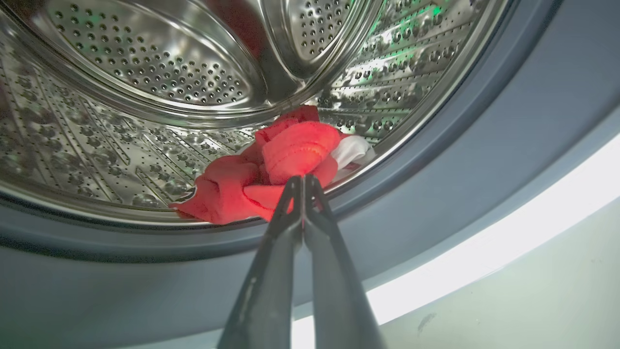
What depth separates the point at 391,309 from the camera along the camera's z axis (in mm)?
235

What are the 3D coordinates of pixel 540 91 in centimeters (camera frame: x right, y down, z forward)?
(14.0, -4.6, 13.7)

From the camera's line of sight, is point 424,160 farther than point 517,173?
Yes

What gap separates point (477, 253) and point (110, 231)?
28.7 centimetres

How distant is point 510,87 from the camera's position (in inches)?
6.04

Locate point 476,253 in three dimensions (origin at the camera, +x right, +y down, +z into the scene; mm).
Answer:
(153, 77, 213)

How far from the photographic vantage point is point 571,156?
12.6cm

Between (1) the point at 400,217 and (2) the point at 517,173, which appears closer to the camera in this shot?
(2) the point at 517,173

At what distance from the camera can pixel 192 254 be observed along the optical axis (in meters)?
0.17

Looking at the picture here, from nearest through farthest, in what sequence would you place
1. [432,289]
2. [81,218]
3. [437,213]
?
1. [81,218]
2. [437,213]
3. [432,289]

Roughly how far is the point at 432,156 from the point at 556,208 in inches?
3.94

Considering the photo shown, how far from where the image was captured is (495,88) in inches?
6.40

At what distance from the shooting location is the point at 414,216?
189 millimetres

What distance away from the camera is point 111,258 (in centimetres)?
13.6

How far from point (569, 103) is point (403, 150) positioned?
0.373 feet

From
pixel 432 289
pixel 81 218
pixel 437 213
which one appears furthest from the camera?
pixel 432 289

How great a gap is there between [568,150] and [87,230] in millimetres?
275

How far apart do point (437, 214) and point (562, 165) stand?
0.08 m

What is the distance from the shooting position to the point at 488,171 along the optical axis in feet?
0.54

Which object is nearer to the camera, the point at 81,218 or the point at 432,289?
the point at 81,218

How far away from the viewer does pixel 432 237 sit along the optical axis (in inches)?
6.89

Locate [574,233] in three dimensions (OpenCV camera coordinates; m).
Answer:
(0.219, 0.053, 0.185)

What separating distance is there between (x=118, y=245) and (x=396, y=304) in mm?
242
